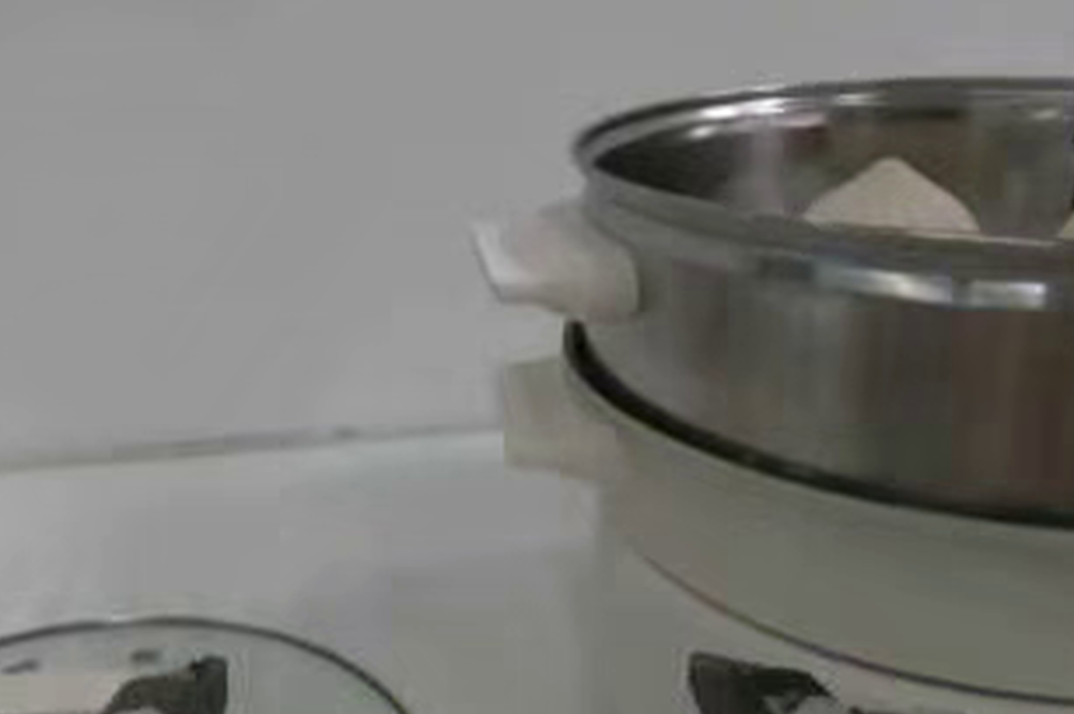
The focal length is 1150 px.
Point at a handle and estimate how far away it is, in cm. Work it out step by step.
Position in the image: (550, 264)
Endpoints: (491, 287), (623, 252)
Span in pixels = √((623 - 491)² + (287 - 252)²) = 137 px
Physical span ≈ 4.2 cm
Depth = focal length × physical span / span in pixels = 1150 × 4.2 / 137 = 35.3 cm
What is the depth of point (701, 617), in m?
0.366
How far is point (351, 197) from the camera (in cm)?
66.7
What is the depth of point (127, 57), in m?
0.630
